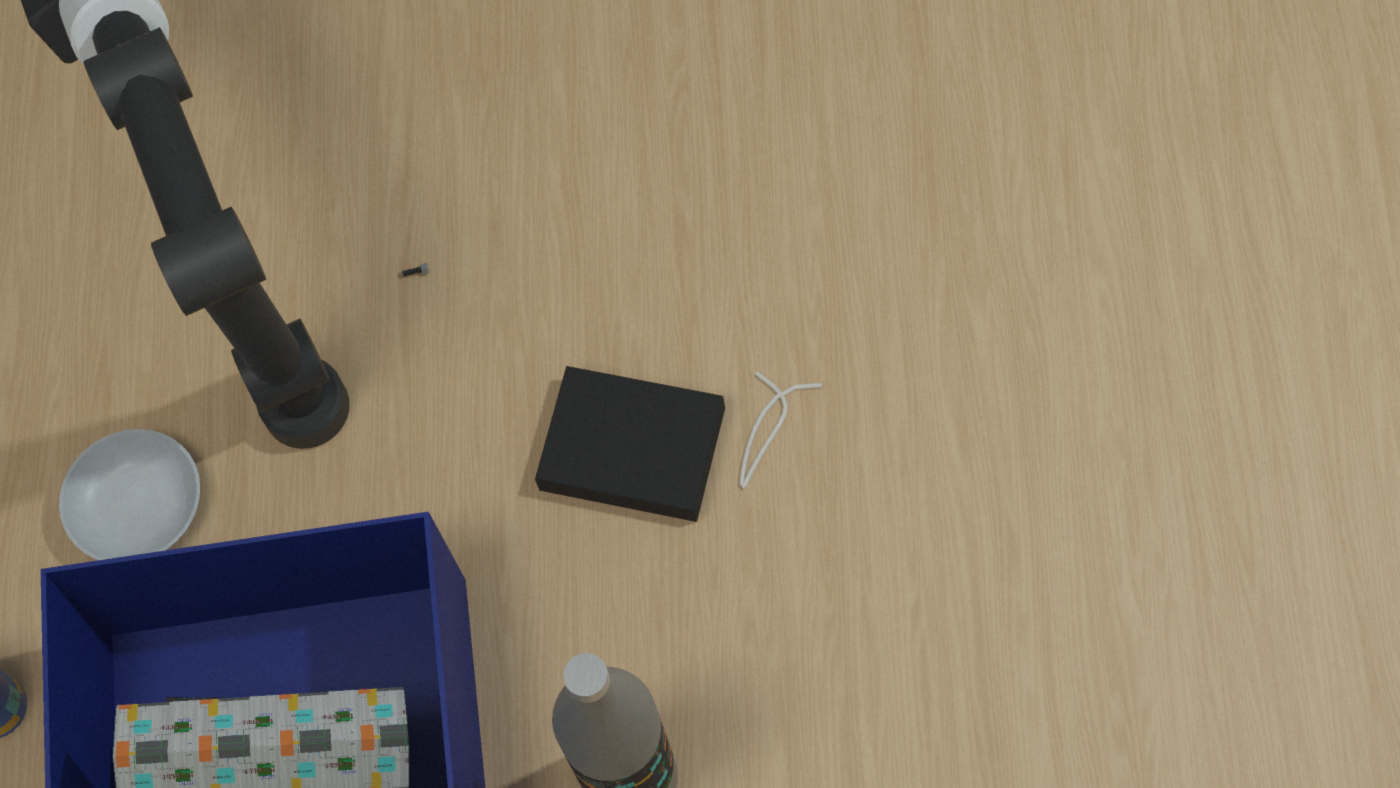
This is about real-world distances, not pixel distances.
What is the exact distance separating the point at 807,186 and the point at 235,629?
0.619 meters

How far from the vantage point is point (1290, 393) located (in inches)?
76.87

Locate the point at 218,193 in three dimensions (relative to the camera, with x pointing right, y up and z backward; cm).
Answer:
(-43.0, 17.9, -210.0)

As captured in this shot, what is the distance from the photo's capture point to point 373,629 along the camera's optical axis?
1930mm

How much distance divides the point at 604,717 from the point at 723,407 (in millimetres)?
403

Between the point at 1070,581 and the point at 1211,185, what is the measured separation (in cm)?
38.2

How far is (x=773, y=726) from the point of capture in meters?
1.878

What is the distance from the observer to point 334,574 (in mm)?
1878

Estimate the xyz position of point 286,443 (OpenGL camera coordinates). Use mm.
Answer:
(-350, -42, -1991)

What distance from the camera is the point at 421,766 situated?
1884 millimetres

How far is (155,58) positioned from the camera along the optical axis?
172.8 centimetres

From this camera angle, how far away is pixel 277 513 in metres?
1.979

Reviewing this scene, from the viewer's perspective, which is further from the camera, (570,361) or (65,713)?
(570,361)

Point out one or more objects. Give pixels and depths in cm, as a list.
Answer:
- bottle [611,728]: 165.5 cm
- bowl [129,494]: 199.1 cm

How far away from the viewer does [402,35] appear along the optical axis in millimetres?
2148

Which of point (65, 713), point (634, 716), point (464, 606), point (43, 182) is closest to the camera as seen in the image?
point (634, 716)

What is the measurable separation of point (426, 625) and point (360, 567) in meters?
0.090

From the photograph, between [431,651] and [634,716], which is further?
[431,651]
